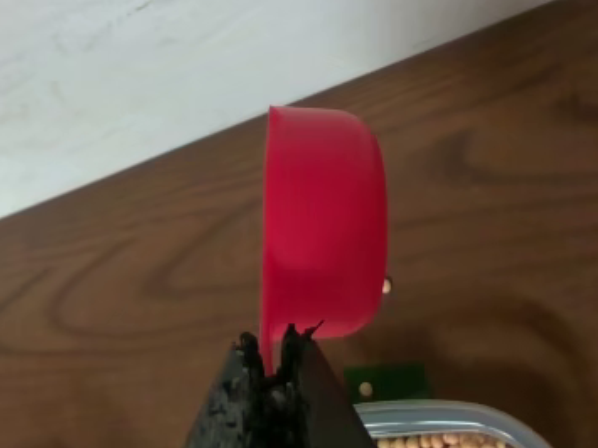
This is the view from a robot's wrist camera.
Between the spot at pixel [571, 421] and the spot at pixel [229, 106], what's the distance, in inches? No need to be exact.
approx. 11in
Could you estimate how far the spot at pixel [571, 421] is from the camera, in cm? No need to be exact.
approx. 29cm
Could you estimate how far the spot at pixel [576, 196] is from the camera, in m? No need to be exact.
approx. 0.31m
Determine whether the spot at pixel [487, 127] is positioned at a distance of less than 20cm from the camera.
no
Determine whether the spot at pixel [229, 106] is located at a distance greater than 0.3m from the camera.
yes
